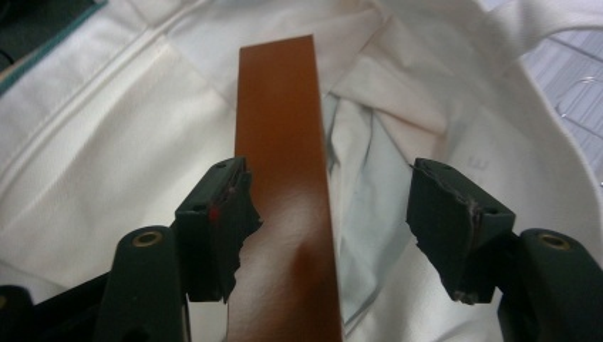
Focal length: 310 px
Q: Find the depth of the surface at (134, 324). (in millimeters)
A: ~49 mm
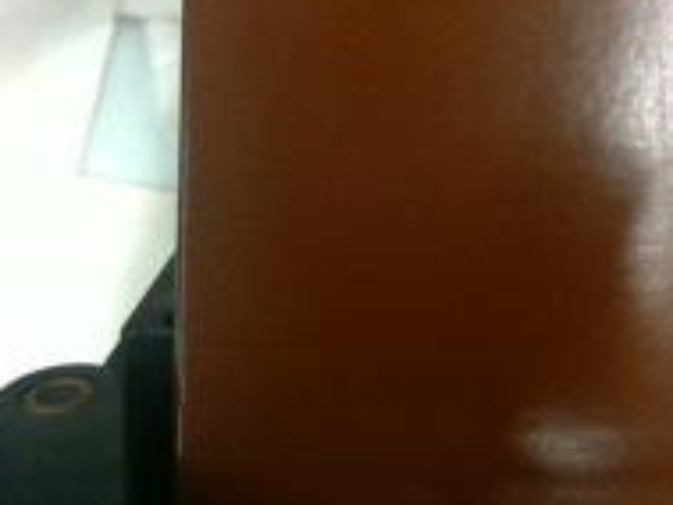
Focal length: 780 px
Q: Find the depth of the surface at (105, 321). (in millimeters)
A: ~267 mm
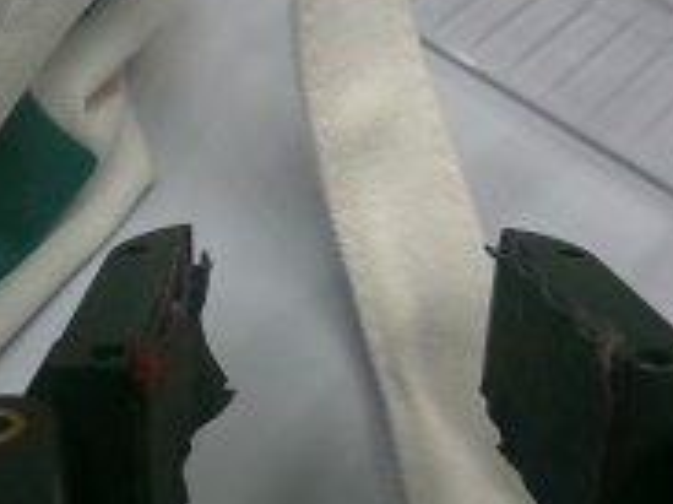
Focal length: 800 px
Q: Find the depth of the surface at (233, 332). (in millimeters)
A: ~140 mm
